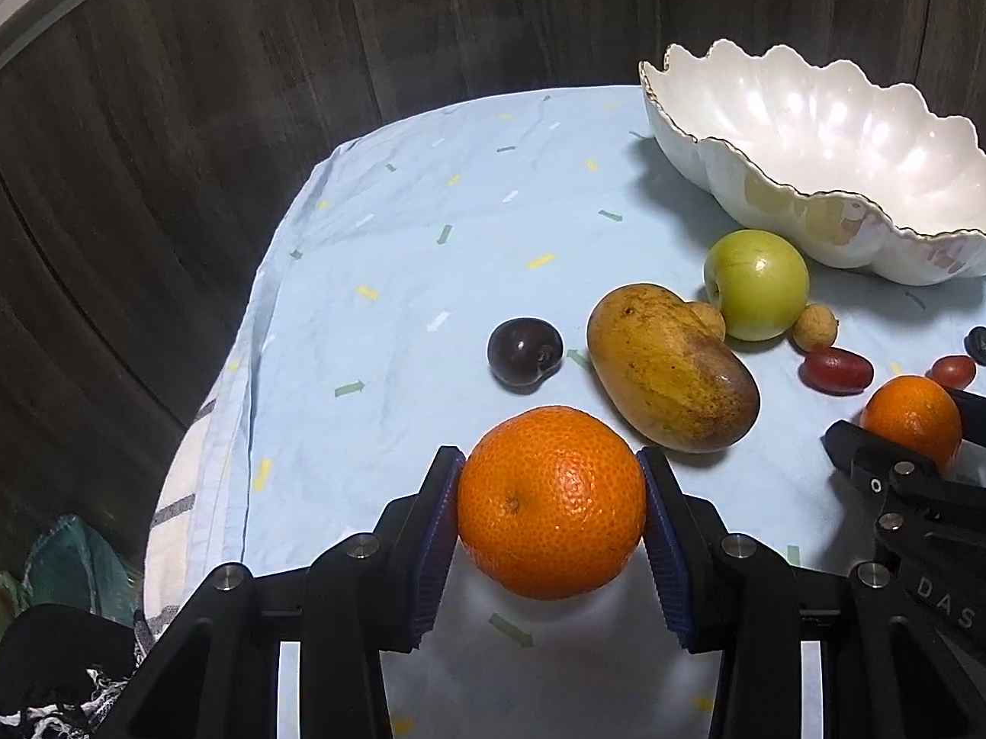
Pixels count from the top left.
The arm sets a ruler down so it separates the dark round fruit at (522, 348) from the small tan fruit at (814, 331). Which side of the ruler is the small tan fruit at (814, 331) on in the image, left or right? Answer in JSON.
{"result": "right"}
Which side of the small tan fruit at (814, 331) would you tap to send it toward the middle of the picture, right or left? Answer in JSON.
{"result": "right"}
